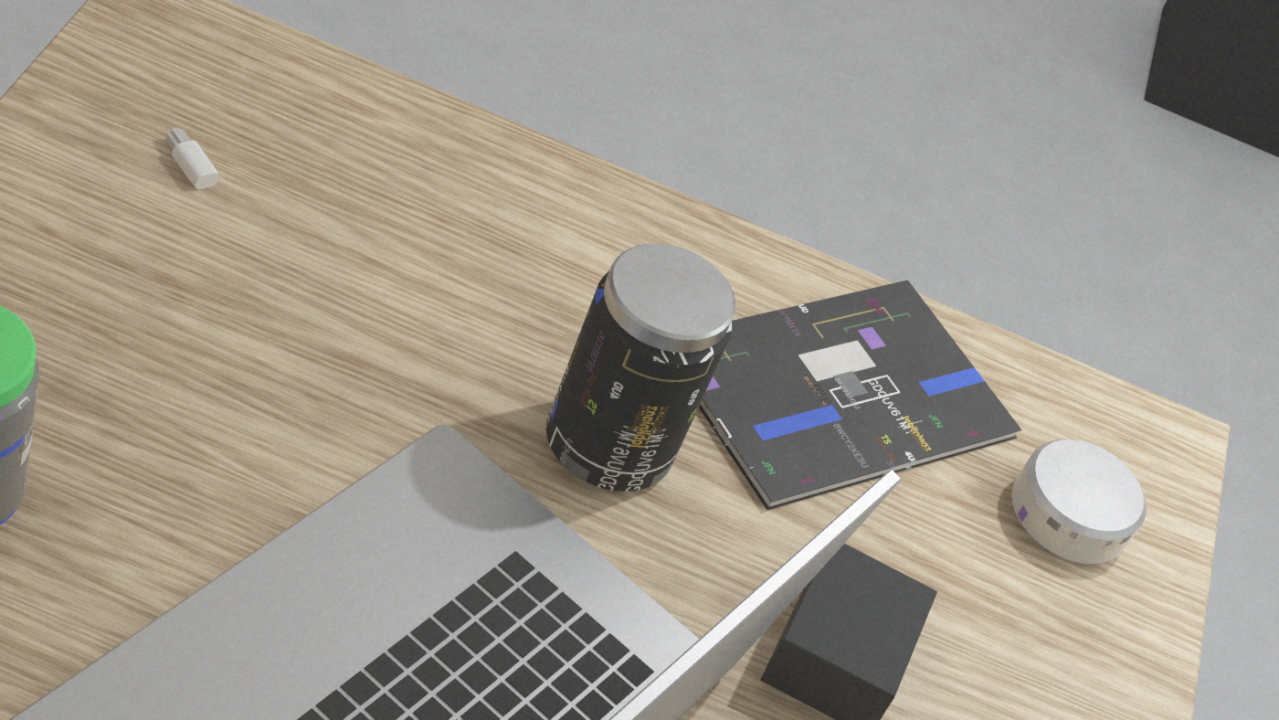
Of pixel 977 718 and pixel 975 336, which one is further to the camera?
pixel 975 336

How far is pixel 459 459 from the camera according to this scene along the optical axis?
4.372 feet

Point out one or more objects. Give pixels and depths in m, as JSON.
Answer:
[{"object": "book", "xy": [847, 395], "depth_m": 1.470}, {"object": "jar", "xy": [640, 366], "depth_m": 1.278}]

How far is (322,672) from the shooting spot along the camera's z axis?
1201 millimetres

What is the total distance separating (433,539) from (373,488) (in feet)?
0.162

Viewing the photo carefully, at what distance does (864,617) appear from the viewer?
4.249 ft

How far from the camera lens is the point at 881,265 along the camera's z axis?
2.528 m

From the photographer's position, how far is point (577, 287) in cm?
148.0

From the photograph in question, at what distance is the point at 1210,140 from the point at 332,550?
1.919m

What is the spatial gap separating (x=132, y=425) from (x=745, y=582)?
0.384 metres

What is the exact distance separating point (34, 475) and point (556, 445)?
31.6cm

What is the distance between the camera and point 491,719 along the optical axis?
121.0 cm

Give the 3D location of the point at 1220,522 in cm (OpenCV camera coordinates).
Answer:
(64.0, 17.9, 239.7)

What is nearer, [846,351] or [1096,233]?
[846,351]

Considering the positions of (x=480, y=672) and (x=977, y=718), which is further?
(x=977, y=718)

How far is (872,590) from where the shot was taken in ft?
4.300

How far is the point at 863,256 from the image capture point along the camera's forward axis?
8.303ft

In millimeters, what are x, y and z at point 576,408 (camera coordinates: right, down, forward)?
(-39, 30, 1330)
